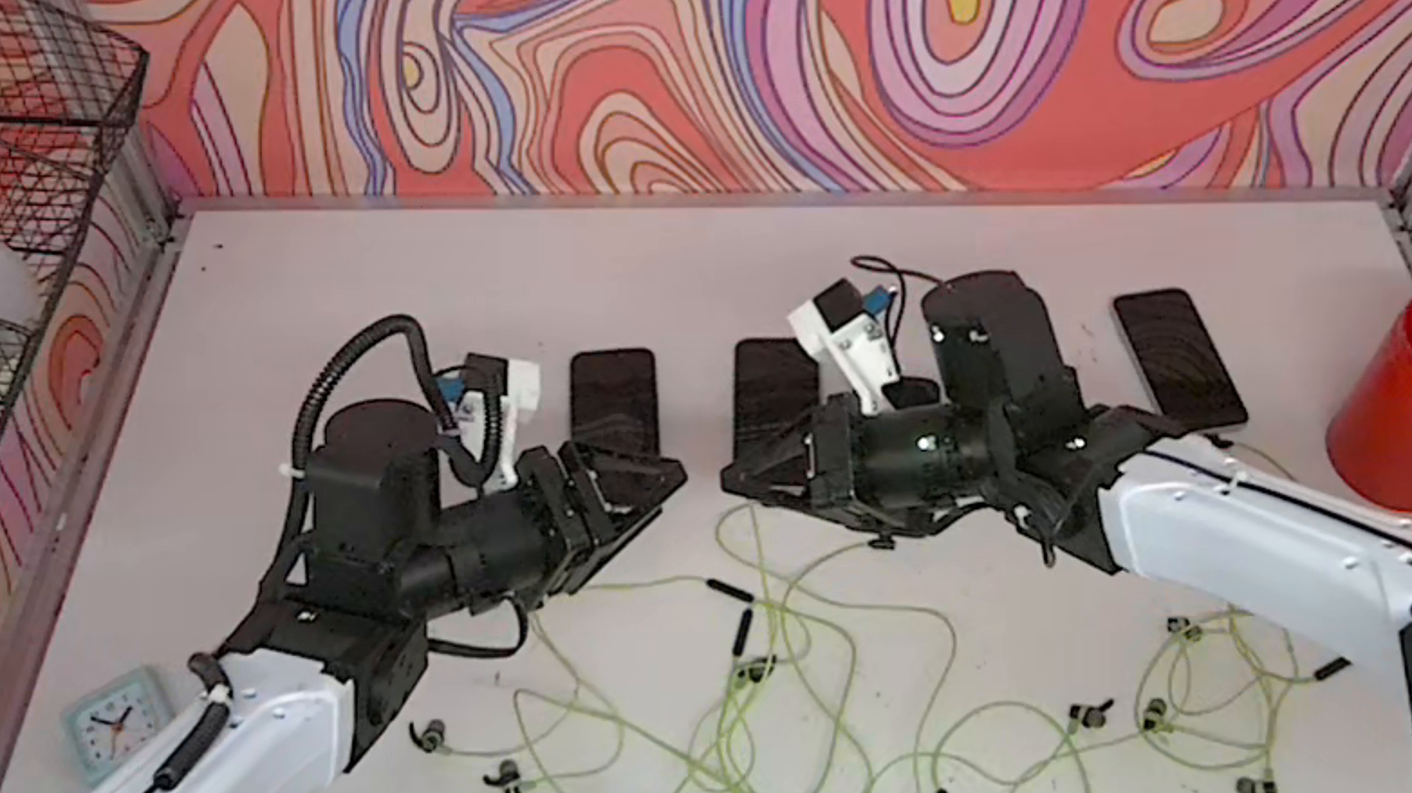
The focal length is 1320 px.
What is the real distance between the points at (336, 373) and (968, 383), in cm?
33.3
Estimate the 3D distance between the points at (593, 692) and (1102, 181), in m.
0.686
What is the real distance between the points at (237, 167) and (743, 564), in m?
0.630
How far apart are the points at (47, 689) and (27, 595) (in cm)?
12.2
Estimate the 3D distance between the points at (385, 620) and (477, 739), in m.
0.267
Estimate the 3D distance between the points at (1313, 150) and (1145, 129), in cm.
17.1
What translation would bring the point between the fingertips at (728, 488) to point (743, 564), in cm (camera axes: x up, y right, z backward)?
-7.3, 1.1, -14.3
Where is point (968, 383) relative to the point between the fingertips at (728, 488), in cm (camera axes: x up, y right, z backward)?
7.0, 13.2, 10.6
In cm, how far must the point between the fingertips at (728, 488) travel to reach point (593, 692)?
19.8
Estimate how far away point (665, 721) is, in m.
0.905
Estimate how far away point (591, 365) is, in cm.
111.8
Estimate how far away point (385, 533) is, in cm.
65.7
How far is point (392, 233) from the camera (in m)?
1.250
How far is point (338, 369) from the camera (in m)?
0.645
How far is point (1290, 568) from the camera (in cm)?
56.3
